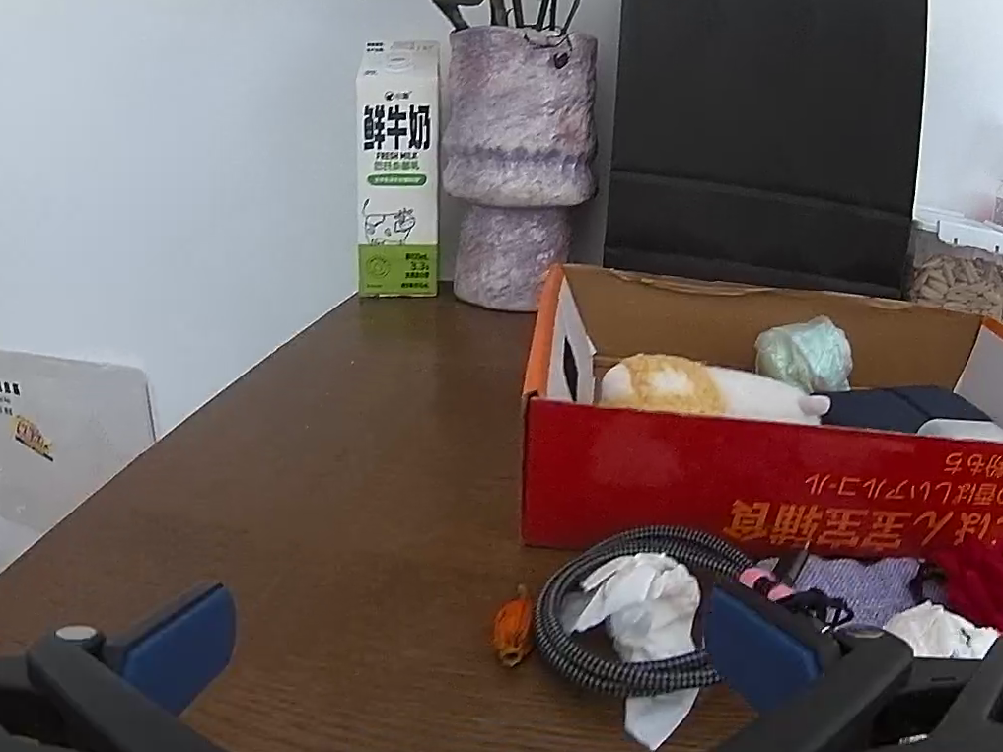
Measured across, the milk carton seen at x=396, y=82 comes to seventy millimetres.
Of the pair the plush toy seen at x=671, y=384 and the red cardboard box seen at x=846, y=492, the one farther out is the plush toy.
